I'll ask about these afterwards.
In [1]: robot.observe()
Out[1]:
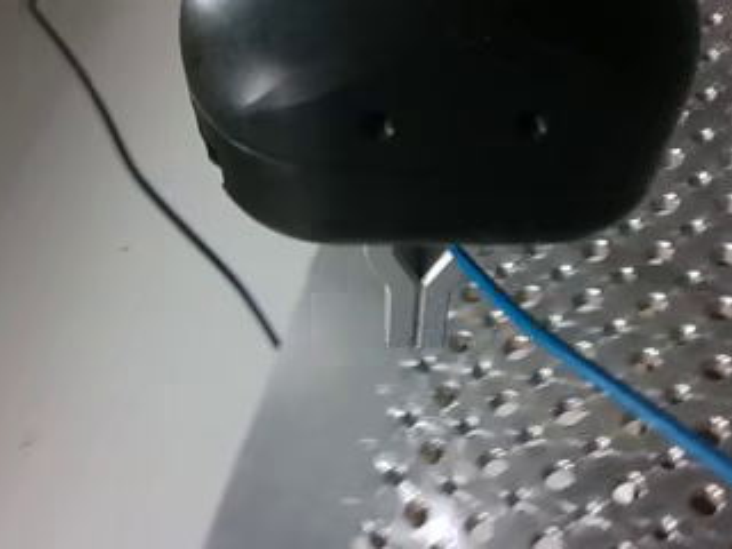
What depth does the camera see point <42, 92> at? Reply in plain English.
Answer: The image puts point <42, 92> at a depth of 172.4cm.
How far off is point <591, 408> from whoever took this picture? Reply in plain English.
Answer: From the viewpoint of this photo, point <591, 408> is 21.7cm away.
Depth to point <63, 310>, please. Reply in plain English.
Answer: The range from the camera to point <63, 310> is 130.0cm.
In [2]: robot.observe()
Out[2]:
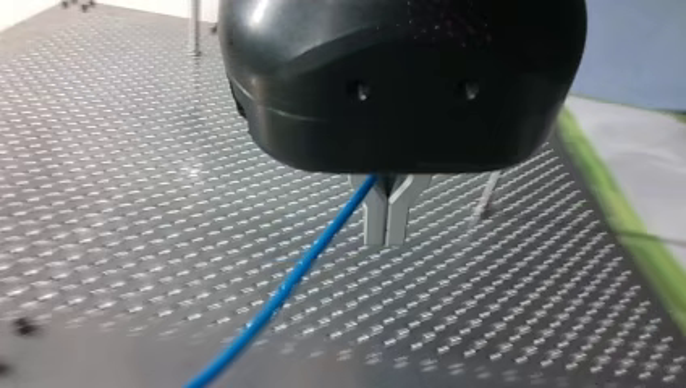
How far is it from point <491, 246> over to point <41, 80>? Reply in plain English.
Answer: Point <41, 80> lies at a distance from point <491, 246> of about 54.4cm.
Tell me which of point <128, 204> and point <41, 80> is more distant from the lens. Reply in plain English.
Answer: Of point <128, 204> and point <41, 80>, the one farther from the camera is point <41, 80>.
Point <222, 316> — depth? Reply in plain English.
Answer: The distance between the lens and point <222, 316> is 34.6cm.
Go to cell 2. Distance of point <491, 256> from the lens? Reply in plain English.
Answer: Point <491, 256> sits 45.9cm from the camera.
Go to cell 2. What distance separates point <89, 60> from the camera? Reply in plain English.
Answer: Point <89, 60> has a depth from the camera of 64.6cm.
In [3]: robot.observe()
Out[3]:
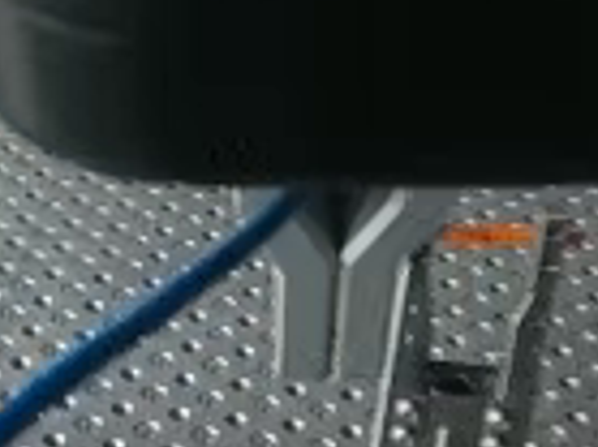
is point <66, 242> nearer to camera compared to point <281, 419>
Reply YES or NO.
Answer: NO
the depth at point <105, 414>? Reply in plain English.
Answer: The z-distance from the camera to point <105, 414> is 44.5cm.
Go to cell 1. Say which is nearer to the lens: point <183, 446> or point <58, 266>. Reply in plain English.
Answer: Between point <58, 266> and point <183, 446>, the nearer to the camera turns out to be point <183, 446>.
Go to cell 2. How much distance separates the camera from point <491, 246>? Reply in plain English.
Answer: Point <491, 246> lies at roughly 47.0cm from the camera.
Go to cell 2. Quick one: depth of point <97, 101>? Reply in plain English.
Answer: The depth of point <97, 101> is 56.2cm.
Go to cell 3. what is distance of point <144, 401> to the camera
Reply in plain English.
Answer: Point <144, 401> sits 45.3cm from the camera.
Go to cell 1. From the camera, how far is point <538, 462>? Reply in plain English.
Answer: Relative to the camera, point <538, 462> sits at a depth of 21.4cm.
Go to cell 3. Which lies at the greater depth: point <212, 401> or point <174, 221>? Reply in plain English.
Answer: Of point <212, 401> and point <174, 221>, the one with the larger depth is point <174, 221>.
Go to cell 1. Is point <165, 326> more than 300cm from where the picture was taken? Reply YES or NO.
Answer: NO
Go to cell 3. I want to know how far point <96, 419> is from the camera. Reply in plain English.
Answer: Point <96, 419> is at a depth of 44.3cm.
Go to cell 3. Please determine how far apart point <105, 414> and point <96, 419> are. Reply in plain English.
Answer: Measured point to point, point <105, 414> and point <96, 419> are 0.3cm apart.
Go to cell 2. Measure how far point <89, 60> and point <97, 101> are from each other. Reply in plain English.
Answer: The vector from point <89, 60> to point <97, 101> has a length of 12.3cm.
